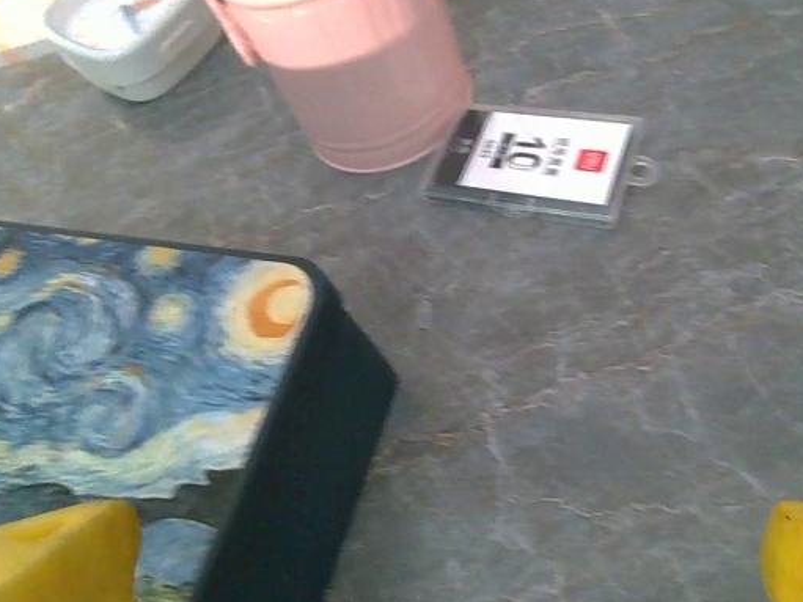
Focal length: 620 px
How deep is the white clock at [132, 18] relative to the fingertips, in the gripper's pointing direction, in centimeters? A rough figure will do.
35 cm.
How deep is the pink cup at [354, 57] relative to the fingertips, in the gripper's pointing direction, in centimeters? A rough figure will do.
20 cm.
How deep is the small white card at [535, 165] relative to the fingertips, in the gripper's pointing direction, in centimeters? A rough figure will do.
20 cm.
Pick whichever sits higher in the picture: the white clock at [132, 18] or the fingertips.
The white clock at [132, 18].
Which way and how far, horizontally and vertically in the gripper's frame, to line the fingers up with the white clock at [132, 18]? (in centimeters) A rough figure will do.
20 cm to the left, then 7 cm up.
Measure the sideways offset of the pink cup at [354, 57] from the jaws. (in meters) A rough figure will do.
0.04 m to the left.
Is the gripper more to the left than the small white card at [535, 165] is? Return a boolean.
True
